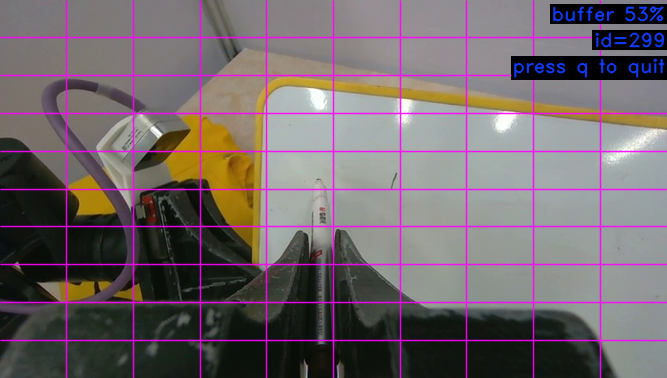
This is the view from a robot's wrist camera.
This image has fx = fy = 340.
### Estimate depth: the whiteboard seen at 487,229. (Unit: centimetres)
20.4

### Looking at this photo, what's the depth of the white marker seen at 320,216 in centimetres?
16.4

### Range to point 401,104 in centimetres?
20.1

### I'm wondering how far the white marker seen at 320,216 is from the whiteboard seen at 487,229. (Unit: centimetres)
10.8

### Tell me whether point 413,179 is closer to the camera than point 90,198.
Yes.

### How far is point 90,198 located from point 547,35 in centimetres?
67.9

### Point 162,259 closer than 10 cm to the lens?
No.

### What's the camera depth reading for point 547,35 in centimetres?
46.7

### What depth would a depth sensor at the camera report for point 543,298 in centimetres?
20.4

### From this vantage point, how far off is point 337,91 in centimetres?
21.4

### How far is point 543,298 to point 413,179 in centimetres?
10.6

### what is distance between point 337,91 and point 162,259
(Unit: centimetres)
17.6

